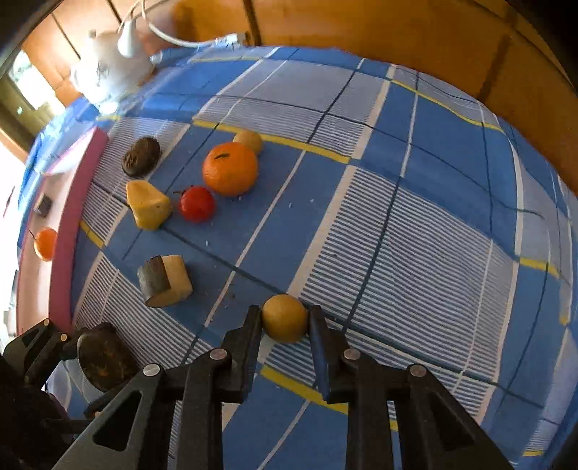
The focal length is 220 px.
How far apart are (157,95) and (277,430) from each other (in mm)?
409

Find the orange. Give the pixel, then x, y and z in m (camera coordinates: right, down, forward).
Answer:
(230, 168), at (-0.034, -0.053, 0.132)

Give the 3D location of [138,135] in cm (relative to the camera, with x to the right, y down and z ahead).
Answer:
(-18.2, -14.5, 20.3)

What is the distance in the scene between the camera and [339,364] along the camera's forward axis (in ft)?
0.244

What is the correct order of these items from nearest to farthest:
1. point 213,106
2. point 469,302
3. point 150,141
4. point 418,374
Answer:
point 418,374 → point 469,302 → point 150,141 → point 213,106

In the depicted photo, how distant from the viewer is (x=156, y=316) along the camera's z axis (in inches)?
5.34

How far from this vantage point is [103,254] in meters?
0.157

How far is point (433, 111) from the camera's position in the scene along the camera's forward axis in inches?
6.50

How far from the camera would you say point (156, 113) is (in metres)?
0.211

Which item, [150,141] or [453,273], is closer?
[453,273]

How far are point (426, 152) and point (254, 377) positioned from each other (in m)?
0.218

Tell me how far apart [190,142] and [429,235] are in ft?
0.728

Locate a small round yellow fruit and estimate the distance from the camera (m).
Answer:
(284, 323), 0.106 m

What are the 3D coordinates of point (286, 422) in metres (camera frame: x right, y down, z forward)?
(0.001, 0.103, 0.106)

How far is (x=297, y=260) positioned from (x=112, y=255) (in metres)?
0.163

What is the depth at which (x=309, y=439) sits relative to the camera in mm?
100

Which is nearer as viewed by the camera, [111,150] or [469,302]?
[469,302]

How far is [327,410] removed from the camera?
0.106 m

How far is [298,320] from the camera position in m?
0.108
